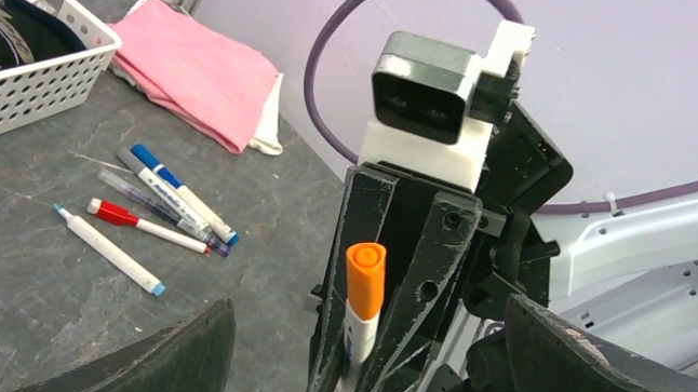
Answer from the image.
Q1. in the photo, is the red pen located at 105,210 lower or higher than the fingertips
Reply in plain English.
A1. The red pen located at 105,210 is higher in the photo.

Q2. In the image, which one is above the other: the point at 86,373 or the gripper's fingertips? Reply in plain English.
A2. The gripper's fingertips appear above the point at 86,373 in the image.

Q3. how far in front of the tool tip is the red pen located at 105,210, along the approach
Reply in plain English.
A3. 20.6 cm ahead.

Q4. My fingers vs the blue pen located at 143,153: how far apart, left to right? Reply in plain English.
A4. 23.5 cm to the left, more or less.

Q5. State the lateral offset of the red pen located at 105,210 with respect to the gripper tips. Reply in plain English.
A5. About 23.2 cm to the left, I think.

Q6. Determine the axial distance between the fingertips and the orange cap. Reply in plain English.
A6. 1.2 cm more.

